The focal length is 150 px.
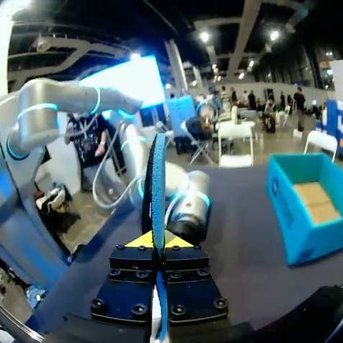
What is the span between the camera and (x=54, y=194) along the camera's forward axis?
160.0 centimetres

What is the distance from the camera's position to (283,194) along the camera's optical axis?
13.78 inches

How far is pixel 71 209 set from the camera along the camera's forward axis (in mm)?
1940

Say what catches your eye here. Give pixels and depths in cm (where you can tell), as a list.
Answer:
- insole (156, 179): 9.1 cm
- teal box (311, 200)

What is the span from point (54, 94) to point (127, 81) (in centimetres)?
154.5

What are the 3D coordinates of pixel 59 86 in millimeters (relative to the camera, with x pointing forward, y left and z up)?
(284, 307, 246)

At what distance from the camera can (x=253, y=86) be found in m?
4.746

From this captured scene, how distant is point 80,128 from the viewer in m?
1.490

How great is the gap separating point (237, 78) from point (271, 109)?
1.990 metres

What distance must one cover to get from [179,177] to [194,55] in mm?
6822

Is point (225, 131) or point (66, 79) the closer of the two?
point (225, 131)

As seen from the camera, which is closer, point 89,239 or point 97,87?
point 97,87

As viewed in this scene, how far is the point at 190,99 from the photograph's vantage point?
2838mm

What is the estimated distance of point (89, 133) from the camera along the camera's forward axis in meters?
1.496

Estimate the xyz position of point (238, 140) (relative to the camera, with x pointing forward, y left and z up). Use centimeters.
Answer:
(357.9, -173.6, 78.8)

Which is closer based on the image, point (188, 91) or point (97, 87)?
point (97, 87)

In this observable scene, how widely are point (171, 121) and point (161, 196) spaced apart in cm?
336.7

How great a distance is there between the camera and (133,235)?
0.468m
